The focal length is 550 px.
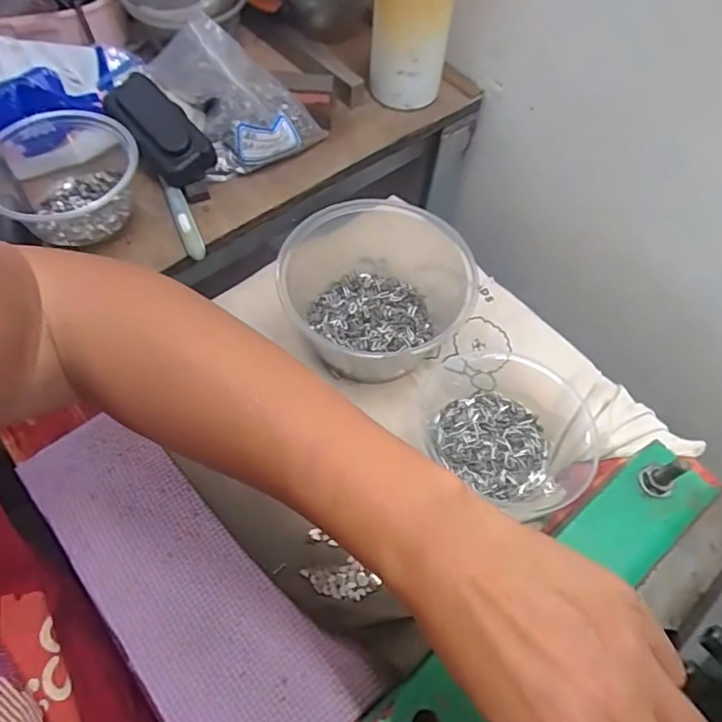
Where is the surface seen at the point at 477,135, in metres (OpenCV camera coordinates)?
(0.127, -0.246, 0.605)

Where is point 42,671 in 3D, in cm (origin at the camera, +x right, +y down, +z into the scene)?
(-19.9, 19.4, 34.7)

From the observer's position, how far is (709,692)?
0.23 m

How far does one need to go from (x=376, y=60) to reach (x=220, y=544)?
456 millimetres

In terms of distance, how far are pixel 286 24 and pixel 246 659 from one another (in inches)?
22.76

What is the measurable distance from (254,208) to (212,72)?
0.11m

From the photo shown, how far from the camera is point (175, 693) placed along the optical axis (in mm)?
329

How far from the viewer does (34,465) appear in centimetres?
38.9

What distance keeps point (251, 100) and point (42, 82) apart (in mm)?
162

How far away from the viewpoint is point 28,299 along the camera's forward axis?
0.22 metres

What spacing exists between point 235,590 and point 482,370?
0.822 feet

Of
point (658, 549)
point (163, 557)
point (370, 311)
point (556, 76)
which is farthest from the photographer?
point (556, 76)

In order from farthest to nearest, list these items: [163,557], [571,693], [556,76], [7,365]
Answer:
[556,76] > [163,557] > [7,365] > [571,693]

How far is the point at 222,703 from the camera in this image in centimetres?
32.9

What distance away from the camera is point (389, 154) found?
546mm

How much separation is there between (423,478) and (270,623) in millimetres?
195

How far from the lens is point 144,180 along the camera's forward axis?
48.2 cm

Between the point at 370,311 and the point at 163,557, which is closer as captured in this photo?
the point at 163,557

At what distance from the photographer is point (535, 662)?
0.19 metres

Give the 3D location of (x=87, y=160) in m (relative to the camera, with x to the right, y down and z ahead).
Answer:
(-0.233, -0.171, 0.472)

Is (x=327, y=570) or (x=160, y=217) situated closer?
(x=327, y=570)

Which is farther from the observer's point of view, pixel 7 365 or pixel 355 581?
pixel 355 581

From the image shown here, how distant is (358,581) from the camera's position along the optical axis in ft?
1.17
